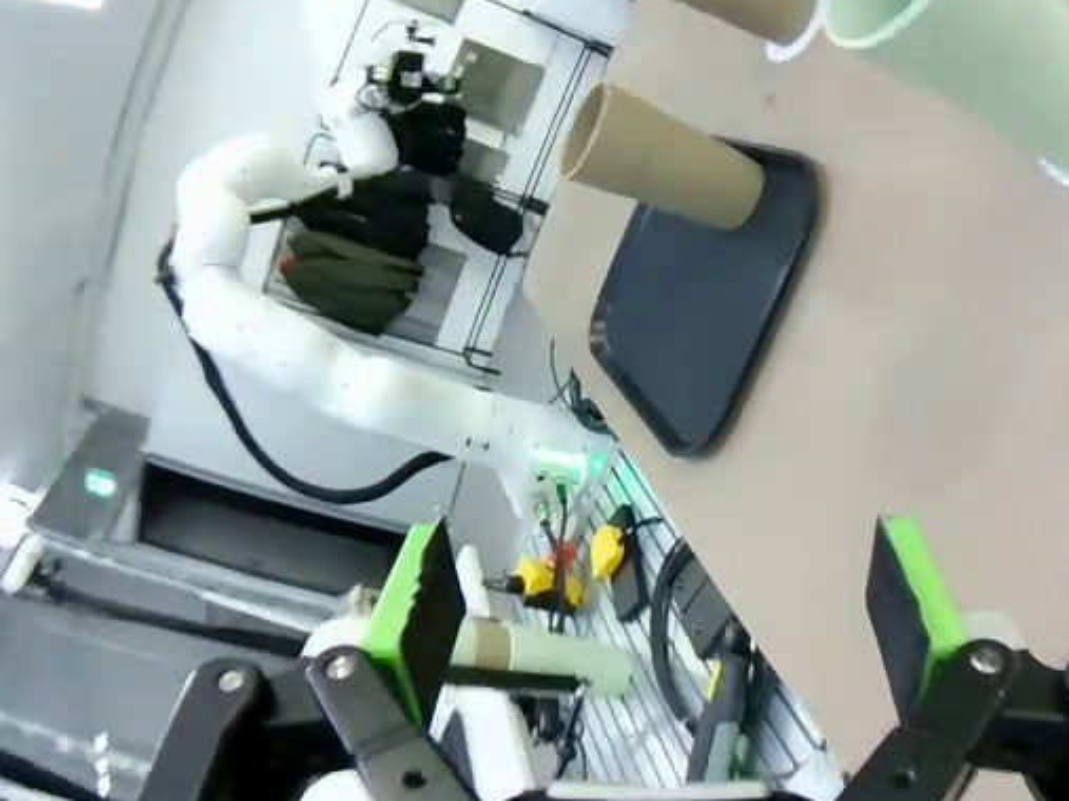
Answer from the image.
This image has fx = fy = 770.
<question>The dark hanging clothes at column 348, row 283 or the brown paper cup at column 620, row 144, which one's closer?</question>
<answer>the brown paper cup</answer>
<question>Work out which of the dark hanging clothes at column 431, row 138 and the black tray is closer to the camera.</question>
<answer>The black tray is closer.</answer>
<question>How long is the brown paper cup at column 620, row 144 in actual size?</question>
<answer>Roughly 0.166 m.</answer>
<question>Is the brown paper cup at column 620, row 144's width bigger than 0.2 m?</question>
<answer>no</answer>
